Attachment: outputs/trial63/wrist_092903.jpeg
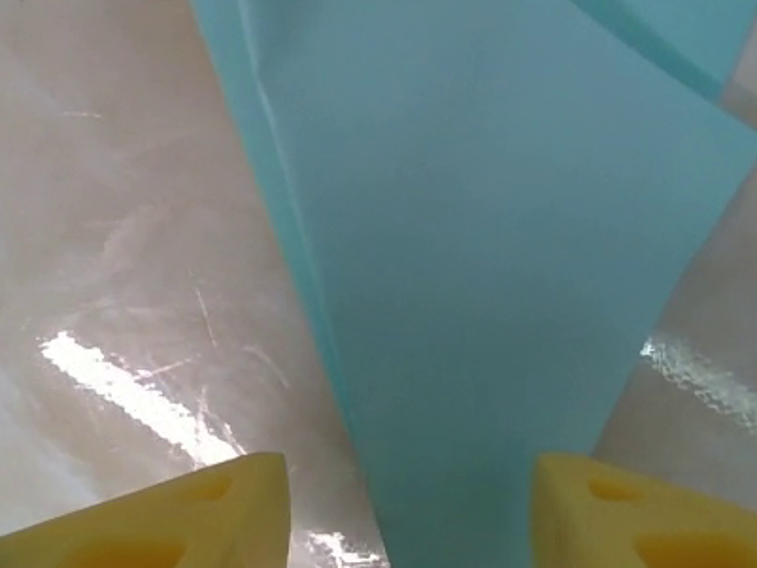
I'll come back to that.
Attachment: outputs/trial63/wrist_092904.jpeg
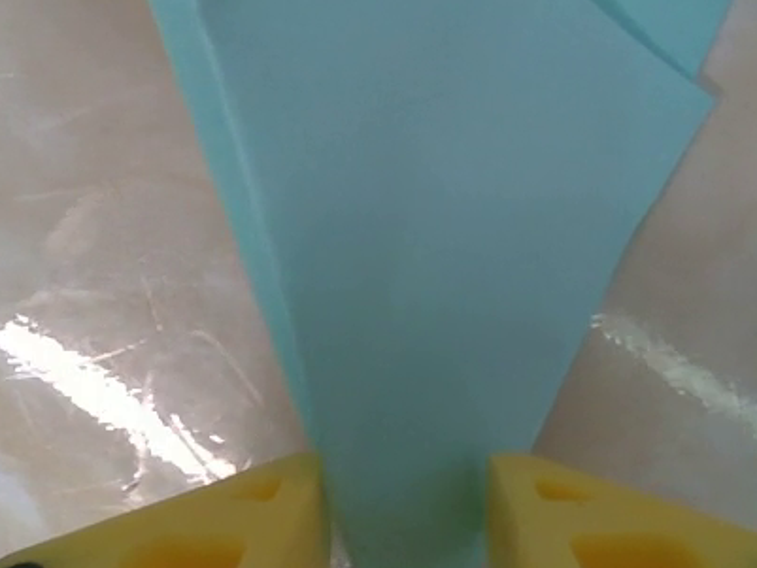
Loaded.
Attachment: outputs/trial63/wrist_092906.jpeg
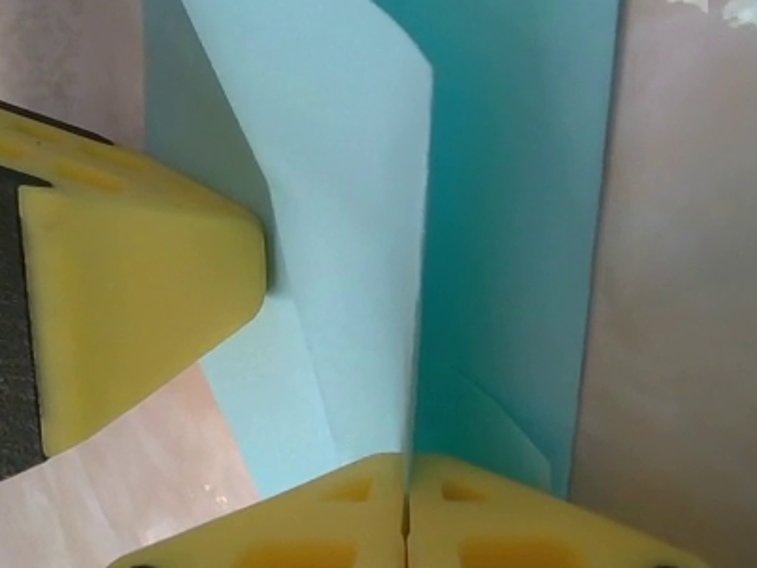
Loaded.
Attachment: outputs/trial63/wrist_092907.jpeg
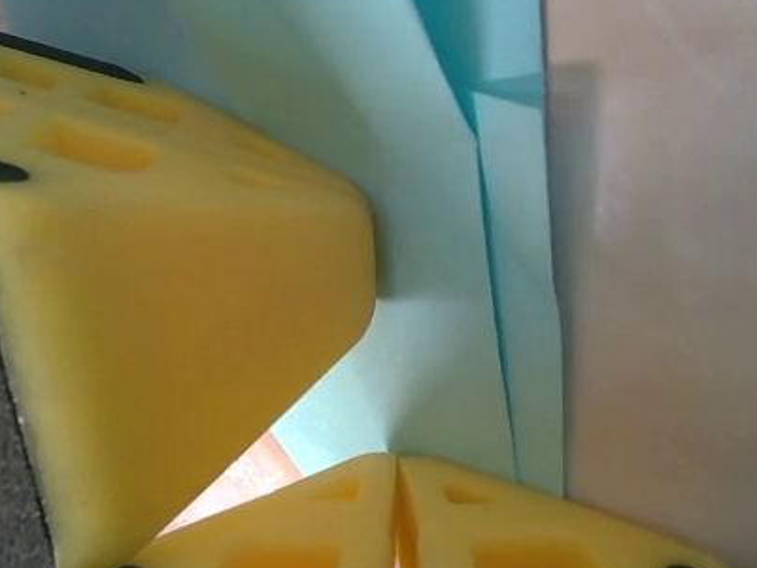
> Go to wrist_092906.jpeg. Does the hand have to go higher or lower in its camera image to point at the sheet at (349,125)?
up
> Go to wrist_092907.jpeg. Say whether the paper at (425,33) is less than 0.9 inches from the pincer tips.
no
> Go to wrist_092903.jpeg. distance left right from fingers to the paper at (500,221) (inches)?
right 0.6 inches
